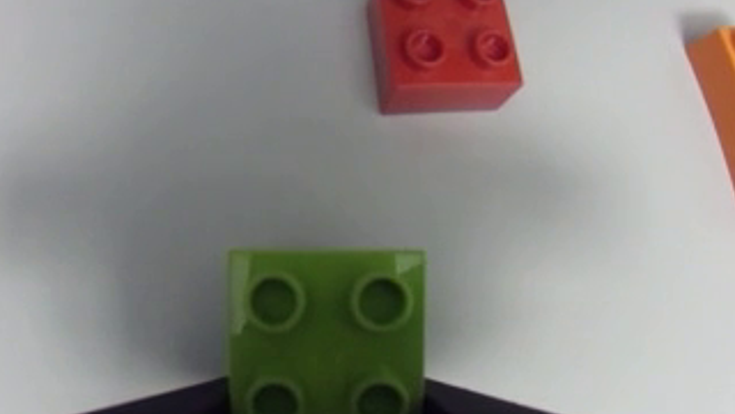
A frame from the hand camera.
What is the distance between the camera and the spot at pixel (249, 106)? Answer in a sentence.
The estimated depth of the spot at pixel (249, 106) from the camera is 12.6 cm.

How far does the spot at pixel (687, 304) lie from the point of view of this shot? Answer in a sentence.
Along the camera's viewing axis, the spot at pixel (687, 304) is 13.5 cm out.

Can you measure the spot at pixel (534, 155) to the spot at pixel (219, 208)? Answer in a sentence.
Going straight from the spot at pixel (534, 155) to the spot at pixel (219, 208) covers 8.2 cm.

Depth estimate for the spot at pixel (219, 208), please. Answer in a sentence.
Measured from the camera, the spot at pixel (219, 208) is 12.2 cm away.

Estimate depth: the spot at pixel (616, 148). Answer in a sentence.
The distance from the camera to the spot at pixel (616, 148) comes out to 13.8 cm.

